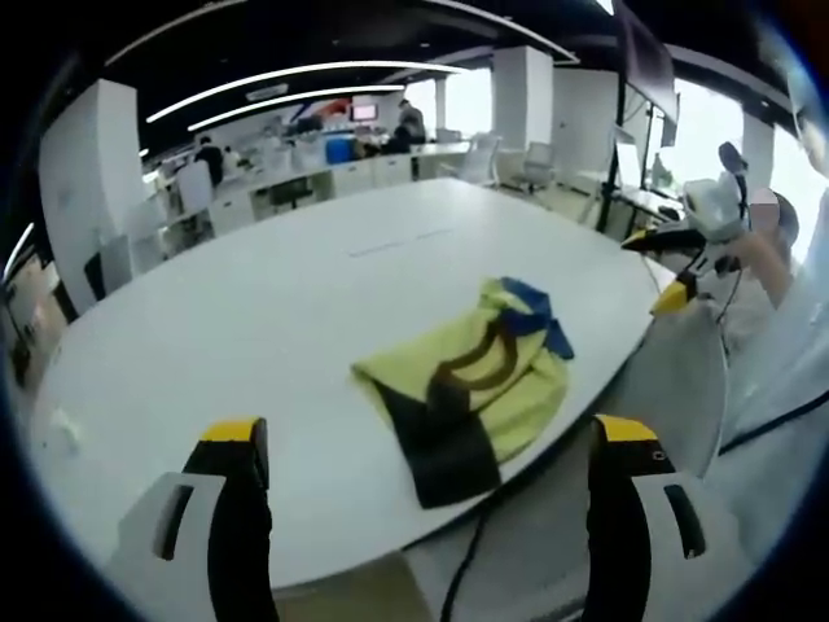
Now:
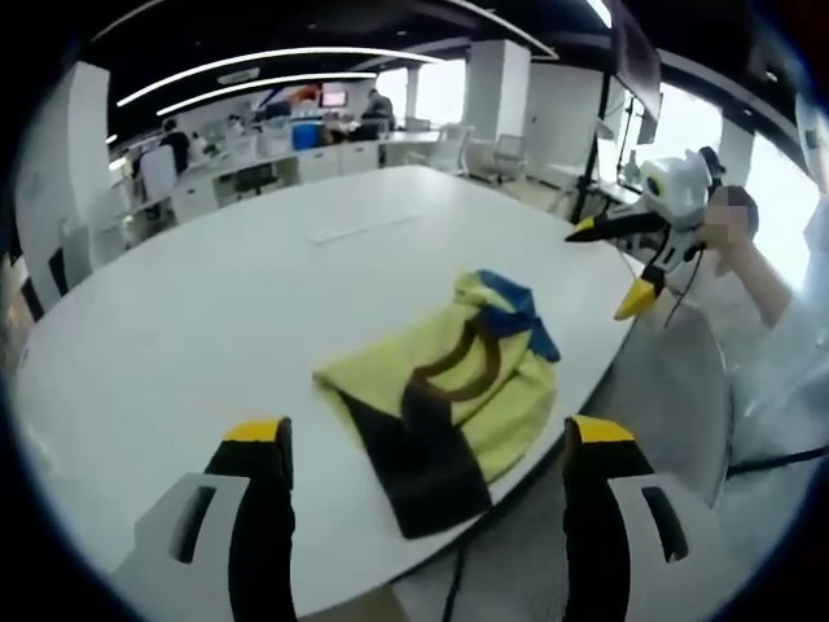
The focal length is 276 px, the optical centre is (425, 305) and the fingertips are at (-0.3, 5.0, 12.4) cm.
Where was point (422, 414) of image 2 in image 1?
[444, 401]
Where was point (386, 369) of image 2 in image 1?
[415, 363]
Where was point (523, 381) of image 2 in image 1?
[538, 375]
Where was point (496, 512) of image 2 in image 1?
[506, 491]
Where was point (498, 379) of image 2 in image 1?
[514, 372]
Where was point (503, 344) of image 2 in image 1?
[520, 341]
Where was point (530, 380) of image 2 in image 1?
[544, 374]
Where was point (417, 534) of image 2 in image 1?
[433, 505]
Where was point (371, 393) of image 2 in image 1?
[401, 382]
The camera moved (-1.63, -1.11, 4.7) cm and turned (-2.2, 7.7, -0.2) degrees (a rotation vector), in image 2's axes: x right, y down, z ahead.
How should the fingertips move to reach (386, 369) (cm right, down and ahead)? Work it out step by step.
In image 1: (415, 363)
Lens distortion: too large to triangulate
Estimated depth: about 30.1 cm
Right of the camera: about -4.4 cm
Down from the camera: about 7.2 cm
From the fingertips = (right, down, depth) - fingertips = (-4.4, 7.2, 30.1) - (-0.3, 5.0, 12.4) = (-4.1, 2.2, 17.7) cm
If I closed now, would that point be between the fingertips? no
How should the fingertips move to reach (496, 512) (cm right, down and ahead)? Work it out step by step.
In image 1: (506, 491)
Lens distortion: too large to triangulate
Estimated depth: about 20.5 cm
Right of the camera: about 6.9 cm
Down from the camera: about 20.0 cm
From the fingertips = (right, down, depth) - fingertips = (6.9, 20.0, 20.5) - (-0.3, 5.0, 12.4) = (7.2, 15.0, 8.1) cm
If I closed now, would that point be between the fingertips? no
